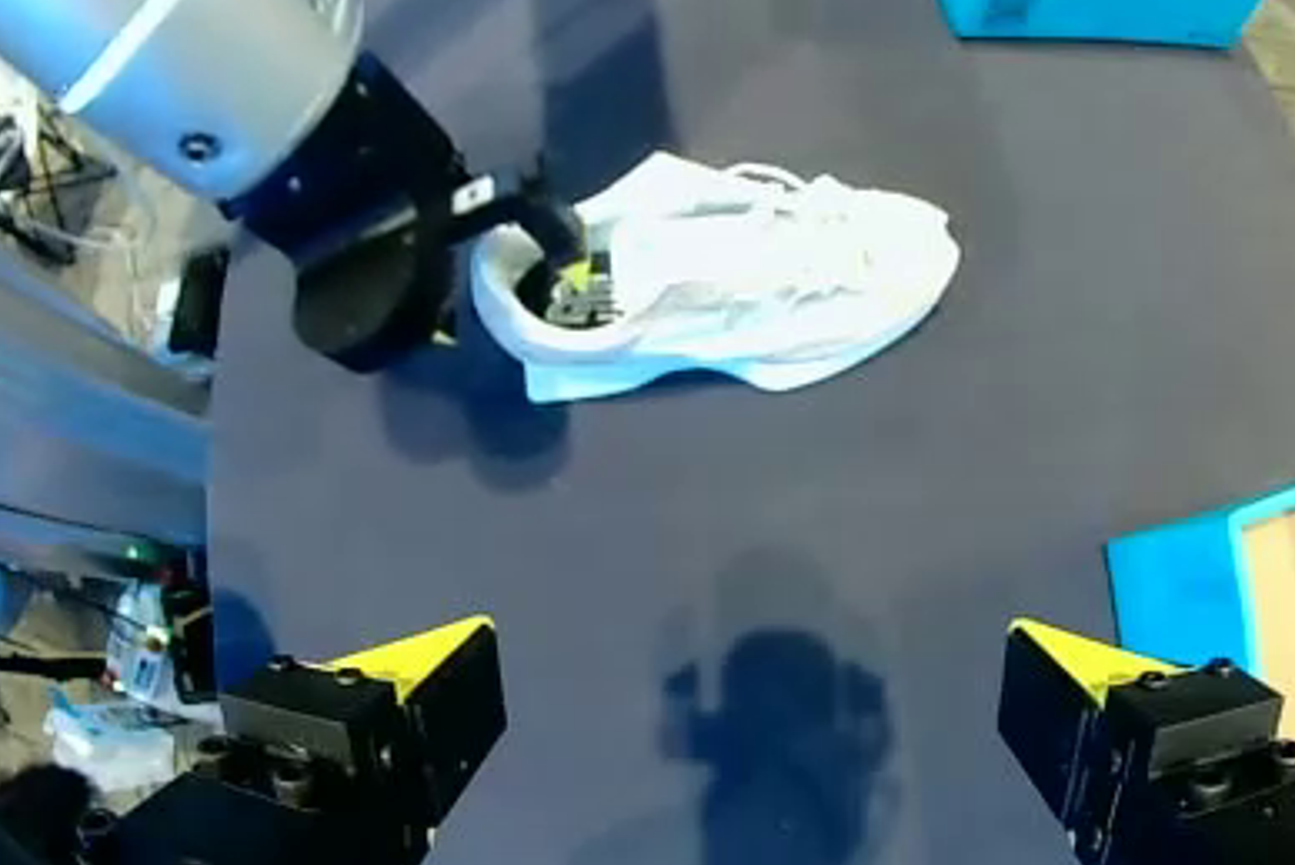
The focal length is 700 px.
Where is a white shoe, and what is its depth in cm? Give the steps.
Position in the image: (762, 275)
Edges: (709, 169), (719, 369)
Size in pixels = √((719 - 709)² + (369 - 169)²) = 200 px
Real size ≈ 11.4 cm
Distance from the camera = focal length · real size / size in pixels = 700 · 11.4 / 200 = 39.9 cm
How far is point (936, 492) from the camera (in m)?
0.418
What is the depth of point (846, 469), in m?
0.424
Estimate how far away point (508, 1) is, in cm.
54.8
